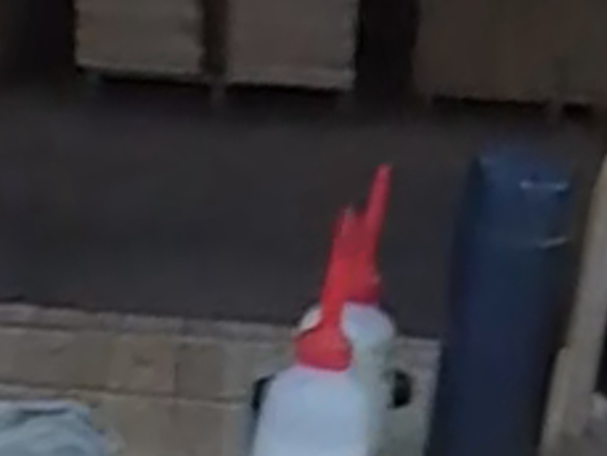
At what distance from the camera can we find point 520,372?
93.5cm

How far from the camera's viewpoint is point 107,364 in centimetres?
188.6

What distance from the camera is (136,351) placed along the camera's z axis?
188.9 centimetres

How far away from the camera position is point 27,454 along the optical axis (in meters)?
1.34

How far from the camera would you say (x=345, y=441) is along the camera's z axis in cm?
87.7

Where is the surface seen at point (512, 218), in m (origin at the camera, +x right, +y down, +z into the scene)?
(0.110, -0.005, 0.879)

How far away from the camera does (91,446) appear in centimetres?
134.5

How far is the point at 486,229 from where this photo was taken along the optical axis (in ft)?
2.88

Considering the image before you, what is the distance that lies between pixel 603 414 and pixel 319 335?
234mm

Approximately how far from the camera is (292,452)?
2.883ft

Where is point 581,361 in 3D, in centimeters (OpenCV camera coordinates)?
(16.0, 7.8, 95.8)

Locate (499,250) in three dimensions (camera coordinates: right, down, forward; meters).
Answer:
(0.104, 0.012, 0.886)

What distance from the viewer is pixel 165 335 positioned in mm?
2029
